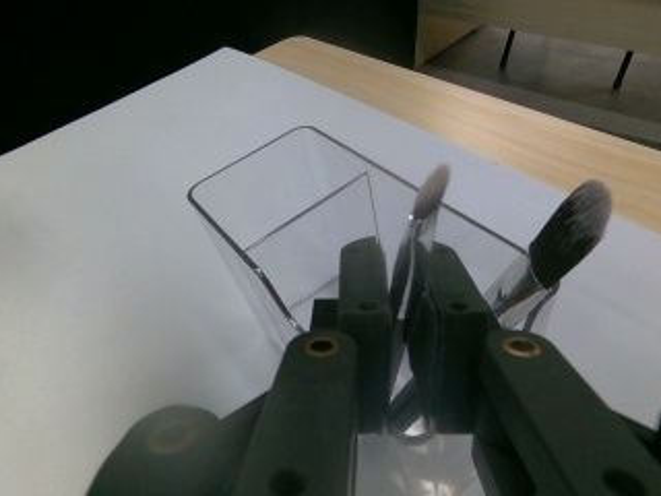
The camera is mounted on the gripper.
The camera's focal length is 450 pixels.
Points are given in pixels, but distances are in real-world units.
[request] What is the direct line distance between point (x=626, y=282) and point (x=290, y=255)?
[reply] 0.176 metres.
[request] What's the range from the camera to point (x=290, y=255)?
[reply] 0.173 metres.
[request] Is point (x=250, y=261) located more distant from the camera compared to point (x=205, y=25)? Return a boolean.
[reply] False
